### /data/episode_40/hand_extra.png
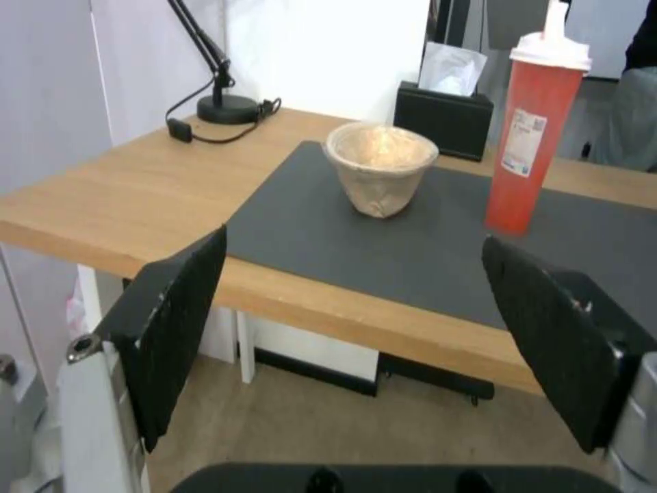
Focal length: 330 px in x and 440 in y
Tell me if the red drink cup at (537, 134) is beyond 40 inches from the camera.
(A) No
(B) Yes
(A)
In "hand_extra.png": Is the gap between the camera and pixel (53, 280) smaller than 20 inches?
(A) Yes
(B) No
(B)
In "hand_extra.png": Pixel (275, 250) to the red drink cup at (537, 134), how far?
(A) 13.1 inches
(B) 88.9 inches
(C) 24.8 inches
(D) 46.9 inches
(A)
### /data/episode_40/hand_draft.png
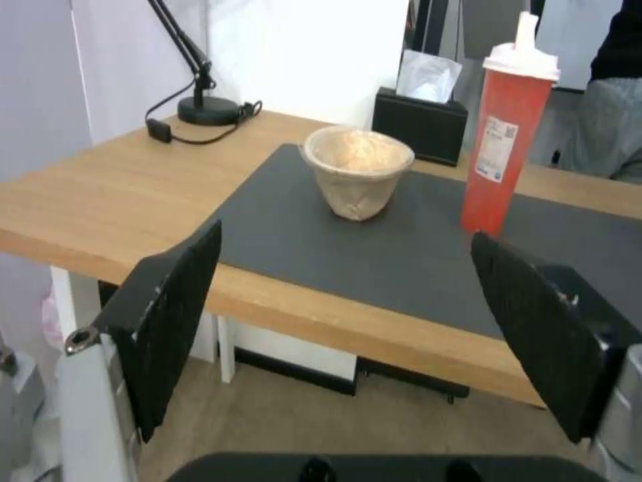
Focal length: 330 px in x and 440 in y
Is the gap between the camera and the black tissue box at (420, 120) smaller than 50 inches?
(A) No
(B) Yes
(B)
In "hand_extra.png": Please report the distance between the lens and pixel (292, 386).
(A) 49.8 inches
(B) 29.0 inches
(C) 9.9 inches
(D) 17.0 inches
(A)
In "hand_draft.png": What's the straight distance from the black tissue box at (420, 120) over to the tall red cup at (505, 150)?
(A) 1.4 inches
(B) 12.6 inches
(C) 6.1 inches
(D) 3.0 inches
(B)
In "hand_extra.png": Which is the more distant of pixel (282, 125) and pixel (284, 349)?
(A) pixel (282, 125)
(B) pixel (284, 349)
(B)
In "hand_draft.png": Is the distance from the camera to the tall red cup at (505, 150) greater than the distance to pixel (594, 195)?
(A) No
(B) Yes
(A)
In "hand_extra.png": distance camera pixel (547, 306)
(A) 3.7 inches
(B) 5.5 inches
(A)
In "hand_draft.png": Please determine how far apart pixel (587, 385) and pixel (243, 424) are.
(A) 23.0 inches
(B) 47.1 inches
(B)
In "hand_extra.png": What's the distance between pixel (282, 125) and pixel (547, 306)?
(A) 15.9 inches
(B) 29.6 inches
(B)
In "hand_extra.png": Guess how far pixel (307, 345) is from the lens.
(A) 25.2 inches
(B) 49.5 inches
(B)
